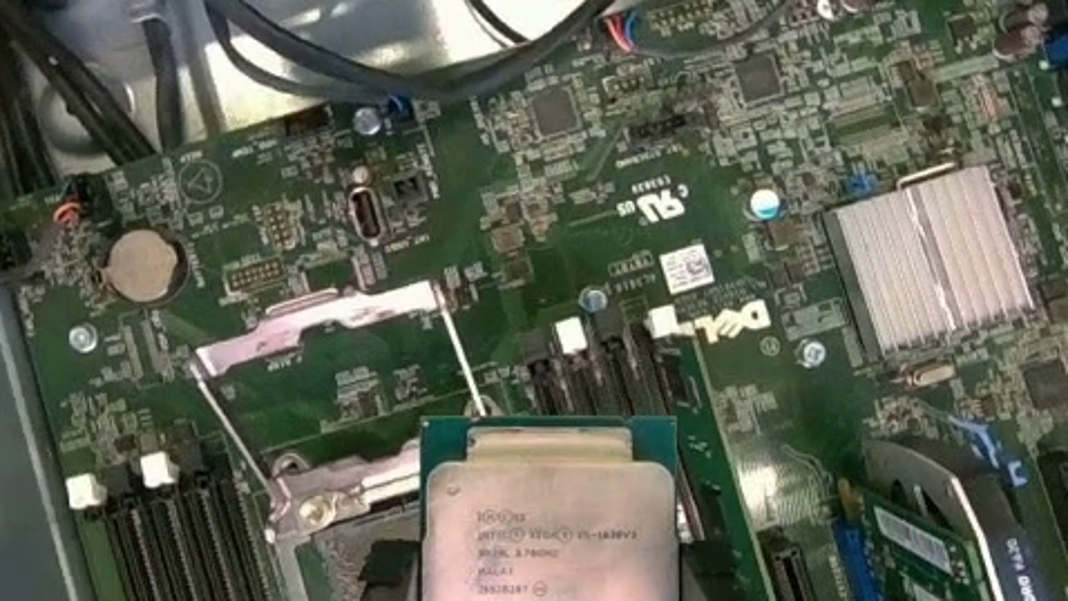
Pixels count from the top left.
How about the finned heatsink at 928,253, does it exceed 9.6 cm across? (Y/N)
N.

